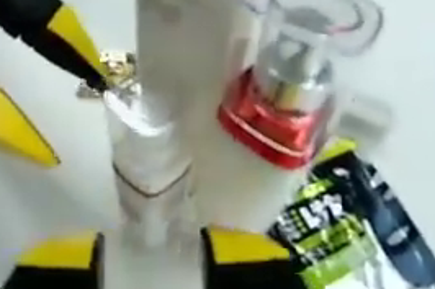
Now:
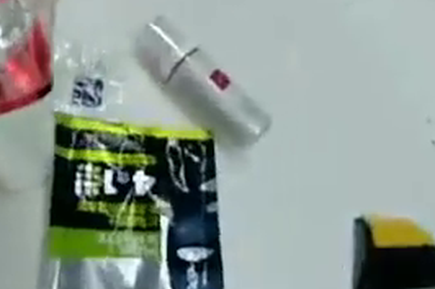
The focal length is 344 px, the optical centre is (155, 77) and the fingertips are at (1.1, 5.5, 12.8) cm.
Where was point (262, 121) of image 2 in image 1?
[385, 112]
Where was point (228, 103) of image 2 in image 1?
[357, 110]
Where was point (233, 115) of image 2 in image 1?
[364, 117]
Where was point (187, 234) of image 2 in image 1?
[383, 225]
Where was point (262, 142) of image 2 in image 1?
[389, 130]
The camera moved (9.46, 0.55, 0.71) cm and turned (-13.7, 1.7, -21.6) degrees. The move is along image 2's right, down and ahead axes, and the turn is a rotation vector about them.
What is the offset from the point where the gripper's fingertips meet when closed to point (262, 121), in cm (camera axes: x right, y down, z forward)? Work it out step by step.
In image 1: (385, 112)
Lens distortion: too large to triangulate
Depth ≈ 24.2 cm
Right of the camera ≈ 7.9 cm
Down from the camera ≈ 3.2 cm
Offset = (right, down, depth) - fingertips = (7.9, 3.2, 24.2) - (1.1, 5.5, 12.8) = (6.8, -2.3, 11.4) cm
Is that point where the fingertips would close? no
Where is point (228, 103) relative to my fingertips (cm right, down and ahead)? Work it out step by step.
In image 1: (357, 110)
Lens distortion: too large to triangulate
Depth ≈ 24.2 cm
Right of the camera = (x - centre x) · depth / focal length = (228 - 155) · 24.2 / 344 = 5.1 cm
Down from the camera = (y - centre y) · depth / focal length = (103 - 77) · 24.2 / 344 = 1.8 cm
Offset = (right, down, depth) - fingertips = (5.1, 1.8, 24.2) - (1.1, 5.5, 12.8) = (4.0, -3.7, 11.4) cm
Is that point where the fingertips would close? no
